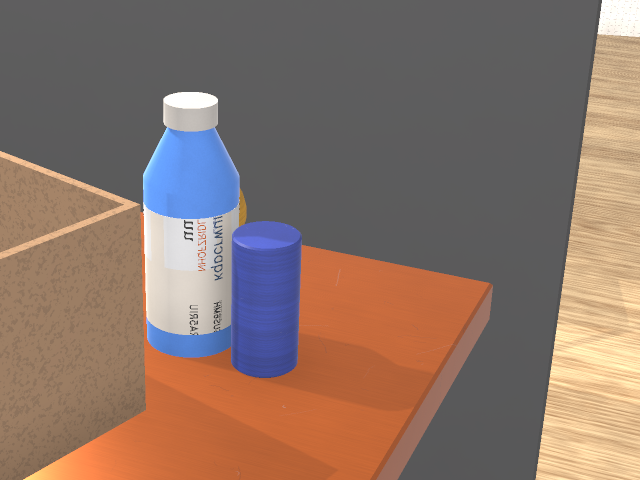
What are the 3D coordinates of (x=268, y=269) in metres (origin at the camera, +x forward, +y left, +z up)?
(0.638, 0.028, -0.016)

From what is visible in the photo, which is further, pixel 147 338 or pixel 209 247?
pixel 147 338

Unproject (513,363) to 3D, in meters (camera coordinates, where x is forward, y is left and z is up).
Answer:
(1.088, -0.179, -0.114)

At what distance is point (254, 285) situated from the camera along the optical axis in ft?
2.110

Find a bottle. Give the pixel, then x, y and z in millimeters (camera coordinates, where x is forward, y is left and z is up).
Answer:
[189,231], at (652, 72, 5)

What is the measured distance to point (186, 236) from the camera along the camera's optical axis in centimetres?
65.3

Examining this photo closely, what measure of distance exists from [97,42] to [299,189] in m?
0.240

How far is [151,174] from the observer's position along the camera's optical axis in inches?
25.70

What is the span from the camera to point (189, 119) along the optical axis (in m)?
0.637

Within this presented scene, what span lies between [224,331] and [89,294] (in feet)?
0.431

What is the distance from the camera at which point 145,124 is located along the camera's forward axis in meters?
1.140

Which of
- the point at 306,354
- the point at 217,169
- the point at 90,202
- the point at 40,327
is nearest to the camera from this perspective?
the point at 40,327

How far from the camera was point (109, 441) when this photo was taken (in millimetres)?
606

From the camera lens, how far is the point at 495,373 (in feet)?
3.607

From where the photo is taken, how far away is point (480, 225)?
104.8 cm

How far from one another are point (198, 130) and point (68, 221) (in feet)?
0.282

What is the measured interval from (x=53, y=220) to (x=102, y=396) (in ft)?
0.319

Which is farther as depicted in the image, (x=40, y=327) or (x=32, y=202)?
(x=32, y=202)
